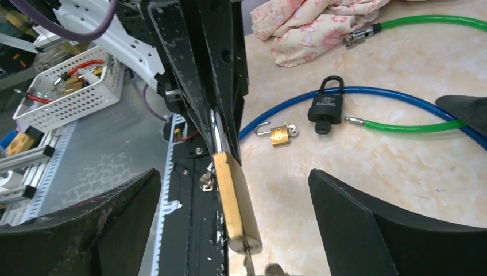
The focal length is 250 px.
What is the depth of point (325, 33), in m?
0.496
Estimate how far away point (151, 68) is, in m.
0.421
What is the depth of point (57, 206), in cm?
56.0
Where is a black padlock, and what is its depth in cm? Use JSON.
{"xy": [325, 109], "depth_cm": 43.0}
